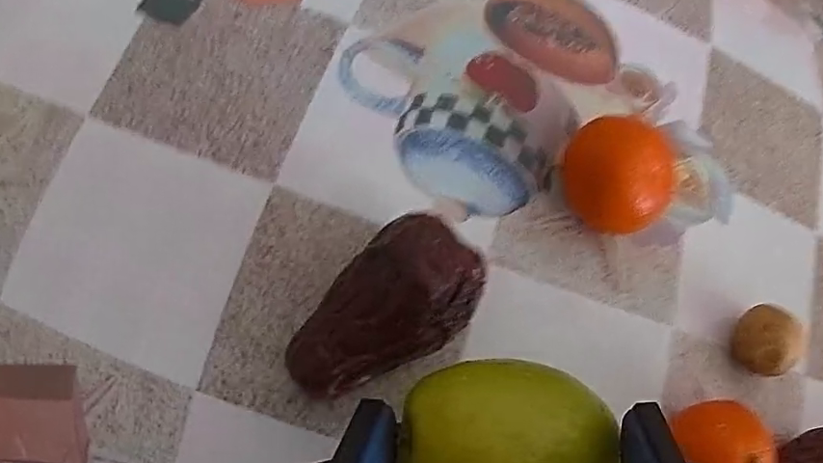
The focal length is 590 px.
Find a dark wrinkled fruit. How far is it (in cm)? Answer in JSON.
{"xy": [408, 294], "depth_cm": 13.9}
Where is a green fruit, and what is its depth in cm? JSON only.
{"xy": [504, 447], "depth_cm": 11.2}
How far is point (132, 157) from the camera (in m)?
0.15
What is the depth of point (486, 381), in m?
0.12
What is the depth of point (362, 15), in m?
0.19
